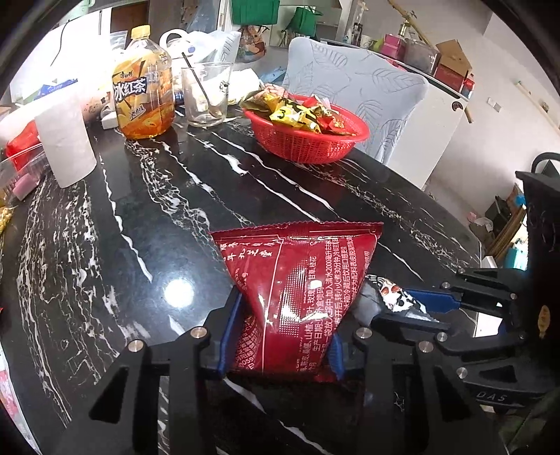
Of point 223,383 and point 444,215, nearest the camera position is point 223,383.
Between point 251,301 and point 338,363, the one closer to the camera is point 338,363.
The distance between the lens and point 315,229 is 4.4 inches.
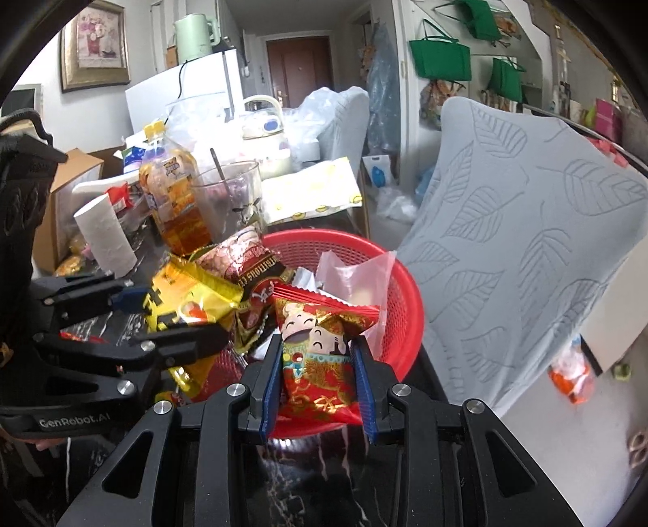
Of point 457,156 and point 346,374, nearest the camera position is point 346,374.
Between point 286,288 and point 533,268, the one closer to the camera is point 286,288.
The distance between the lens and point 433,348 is 16.5 inches.
